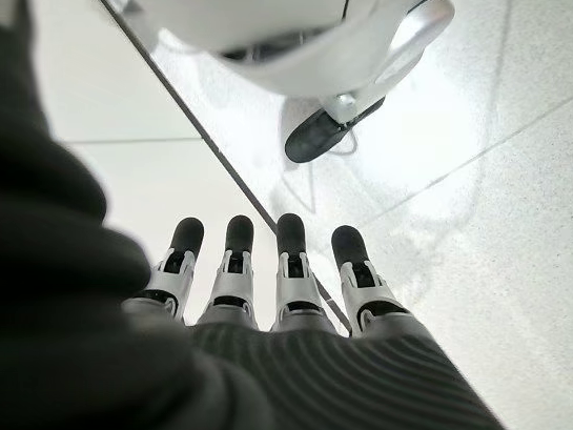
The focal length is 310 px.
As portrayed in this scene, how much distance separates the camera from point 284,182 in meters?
0.623

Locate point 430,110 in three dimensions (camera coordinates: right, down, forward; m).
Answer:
(0.219, -0.161, 0.533)

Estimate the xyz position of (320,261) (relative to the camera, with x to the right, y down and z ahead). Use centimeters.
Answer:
(6.6, 9.2, 63.9)

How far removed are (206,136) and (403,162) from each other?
0.349 meters

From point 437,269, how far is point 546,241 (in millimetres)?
153

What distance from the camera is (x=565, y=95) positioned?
0.492m

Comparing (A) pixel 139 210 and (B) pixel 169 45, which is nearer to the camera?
(A) pixel 139 210

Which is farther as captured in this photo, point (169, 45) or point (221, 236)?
point (169, 45)

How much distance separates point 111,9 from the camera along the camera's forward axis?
556mm

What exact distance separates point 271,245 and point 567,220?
1.446ft

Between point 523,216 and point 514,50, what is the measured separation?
0.239m

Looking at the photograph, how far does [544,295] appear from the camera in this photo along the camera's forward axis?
1.828 ft

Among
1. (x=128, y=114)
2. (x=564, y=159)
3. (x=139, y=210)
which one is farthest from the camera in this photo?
(x=564, y=159)

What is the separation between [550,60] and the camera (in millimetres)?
487

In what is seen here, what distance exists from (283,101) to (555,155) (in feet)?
1.390

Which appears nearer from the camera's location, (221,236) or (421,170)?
(221,236)

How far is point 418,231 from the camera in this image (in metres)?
0.581

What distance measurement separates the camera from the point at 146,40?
2.028 ft

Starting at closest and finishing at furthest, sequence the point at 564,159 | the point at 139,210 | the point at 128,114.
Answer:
the point at 139,210 → the point at 128,114 → the point at 564,159

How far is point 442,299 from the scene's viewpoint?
0.601 meters

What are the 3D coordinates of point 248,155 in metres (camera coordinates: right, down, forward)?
(-0.077, -0.121, 0.632)

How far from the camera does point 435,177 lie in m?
0.553

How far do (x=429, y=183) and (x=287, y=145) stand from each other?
245 mm
